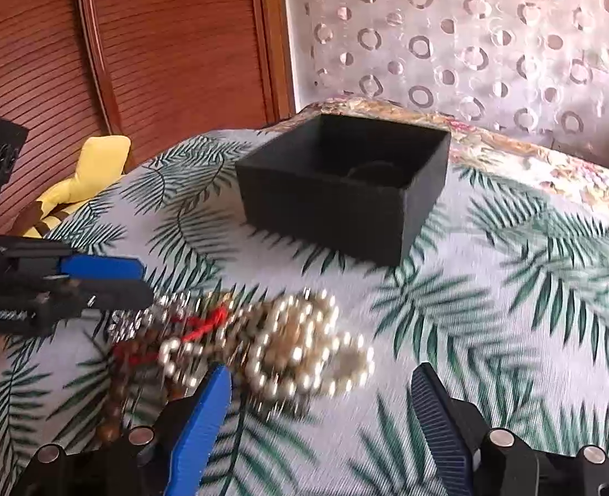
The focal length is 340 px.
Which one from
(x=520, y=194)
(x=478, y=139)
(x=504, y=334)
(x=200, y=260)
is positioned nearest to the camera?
(x=504, y=334)

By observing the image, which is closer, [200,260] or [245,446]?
[245,446]

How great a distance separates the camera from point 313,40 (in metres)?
1.996

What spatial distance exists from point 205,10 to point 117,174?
0.720m

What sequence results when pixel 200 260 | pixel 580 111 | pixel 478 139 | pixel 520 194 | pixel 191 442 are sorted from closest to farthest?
pixel 191 442 → pixel 200 260 → pixel 520 194 → pixel 478 139 → pixel 580 111

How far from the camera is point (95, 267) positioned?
19.7 cm

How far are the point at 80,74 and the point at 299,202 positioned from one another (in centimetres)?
89.2

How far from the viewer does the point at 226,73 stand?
1119 mm

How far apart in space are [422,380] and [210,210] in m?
0.253

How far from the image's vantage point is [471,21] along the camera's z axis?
1418mm

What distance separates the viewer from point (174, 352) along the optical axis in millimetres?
167

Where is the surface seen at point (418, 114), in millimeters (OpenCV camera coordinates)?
(475, -580, 1315)

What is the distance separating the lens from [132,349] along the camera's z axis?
0.571 feet

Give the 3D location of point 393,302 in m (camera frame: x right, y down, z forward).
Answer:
(0.053, 0.032, 0.194)

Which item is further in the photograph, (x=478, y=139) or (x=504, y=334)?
(x=478, y=139)

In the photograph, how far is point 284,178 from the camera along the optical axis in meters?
0.221

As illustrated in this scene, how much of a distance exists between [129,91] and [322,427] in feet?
3.325

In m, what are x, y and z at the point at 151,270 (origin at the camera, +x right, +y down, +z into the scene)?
(-0.120, 0.015, 0.247)

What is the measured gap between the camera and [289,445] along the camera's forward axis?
0.135m

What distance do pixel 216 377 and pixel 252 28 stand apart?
139.0cm

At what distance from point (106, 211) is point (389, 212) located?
0.319m

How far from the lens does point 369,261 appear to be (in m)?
0.225

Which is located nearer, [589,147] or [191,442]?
[191,442]
